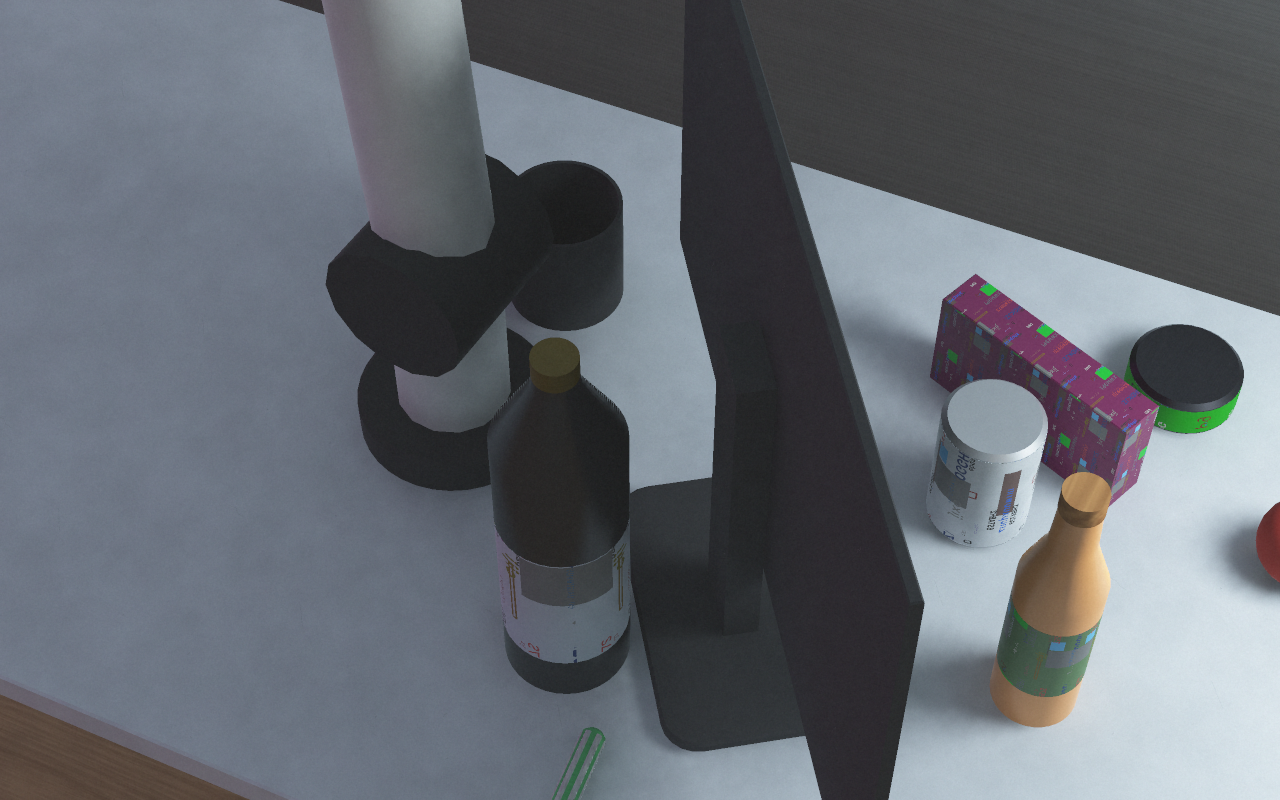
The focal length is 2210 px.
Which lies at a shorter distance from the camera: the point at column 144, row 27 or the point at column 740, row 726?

point at column 740, row 726

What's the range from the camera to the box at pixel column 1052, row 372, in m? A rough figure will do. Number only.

1.6

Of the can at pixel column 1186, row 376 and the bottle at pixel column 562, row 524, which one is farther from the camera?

can

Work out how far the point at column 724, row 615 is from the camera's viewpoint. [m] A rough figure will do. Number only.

1.5

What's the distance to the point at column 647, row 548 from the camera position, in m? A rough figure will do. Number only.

1.6

